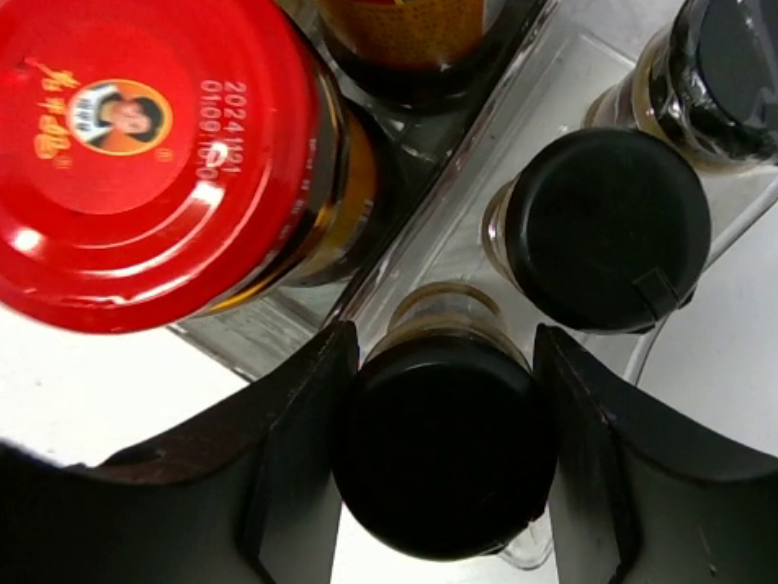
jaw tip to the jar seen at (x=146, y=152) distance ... 0.078 m
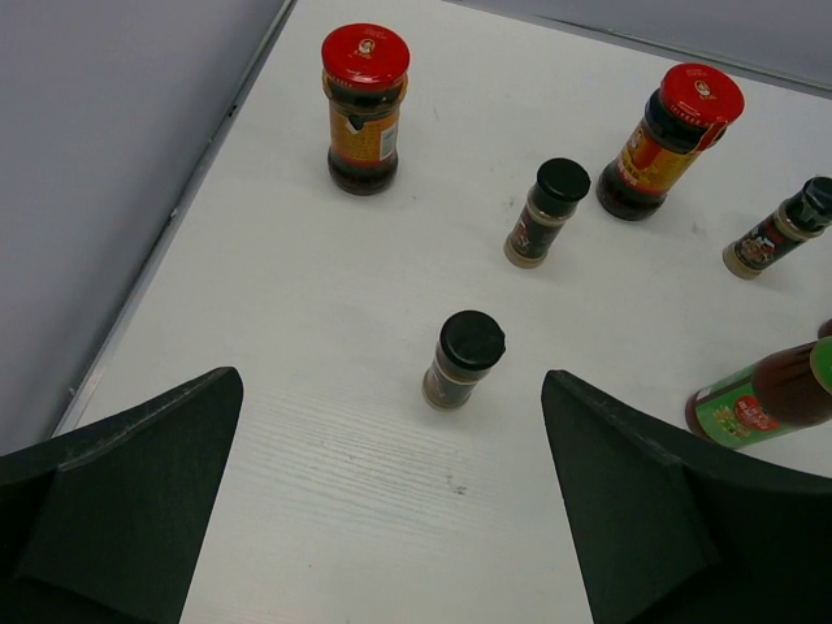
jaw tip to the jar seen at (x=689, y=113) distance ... 0.365 m
